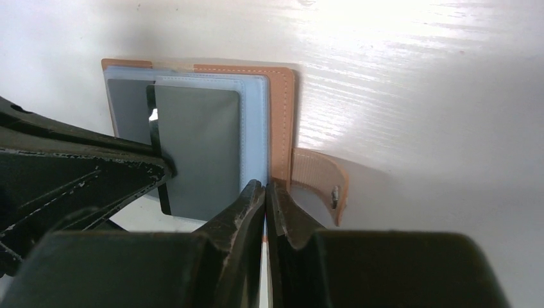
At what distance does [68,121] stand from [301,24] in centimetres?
25.9

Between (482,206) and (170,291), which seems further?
(482,206)

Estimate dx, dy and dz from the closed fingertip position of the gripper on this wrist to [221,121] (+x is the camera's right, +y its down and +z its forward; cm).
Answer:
(-2.4, -3.5, 0.3)

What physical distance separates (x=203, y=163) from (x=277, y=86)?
0.065m

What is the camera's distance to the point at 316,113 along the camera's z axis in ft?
0.452

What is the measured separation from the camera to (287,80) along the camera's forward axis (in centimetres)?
13.8

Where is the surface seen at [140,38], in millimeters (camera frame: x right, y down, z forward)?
(-90, -79, 190)

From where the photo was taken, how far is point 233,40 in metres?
0.152

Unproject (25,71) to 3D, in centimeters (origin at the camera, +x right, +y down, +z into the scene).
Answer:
(-26.0, -8.7, 29.1)

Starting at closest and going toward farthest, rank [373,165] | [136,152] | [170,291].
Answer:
1. [170,291]
2. [373,165]
3. [136,152]

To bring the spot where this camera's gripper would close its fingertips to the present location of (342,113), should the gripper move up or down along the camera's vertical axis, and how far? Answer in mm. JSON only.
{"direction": "up", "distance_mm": 37}

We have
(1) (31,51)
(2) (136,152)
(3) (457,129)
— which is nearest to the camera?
(3) (457,129)

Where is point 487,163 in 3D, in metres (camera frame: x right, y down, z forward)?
(0.085, 0.004, 0.107)

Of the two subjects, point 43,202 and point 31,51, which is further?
point 31,51

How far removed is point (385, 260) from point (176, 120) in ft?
0.500

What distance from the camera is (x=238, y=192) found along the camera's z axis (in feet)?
0.544

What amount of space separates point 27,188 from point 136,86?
88mm

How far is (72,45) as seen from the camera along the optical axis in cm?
23.5

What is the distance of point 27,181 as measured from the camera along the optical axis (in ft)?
0.419

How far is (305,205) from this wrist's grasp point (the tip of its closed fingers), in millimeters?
24

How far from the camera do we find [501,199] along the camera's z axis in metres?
0.107

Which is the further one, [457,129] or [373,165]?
[373,165]

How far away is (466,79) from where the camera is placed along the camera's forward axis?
0.341ft

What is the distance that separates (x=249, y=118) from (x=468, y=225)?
111 millimetres

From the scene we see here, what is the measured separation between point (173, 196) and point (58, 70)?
186mm

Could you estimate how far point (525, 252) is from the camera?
10.7 cm

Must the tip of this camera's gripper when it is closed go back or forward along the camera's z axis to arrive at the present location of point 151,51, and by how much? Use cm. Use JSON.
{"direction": "forward", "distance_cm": 3.8}
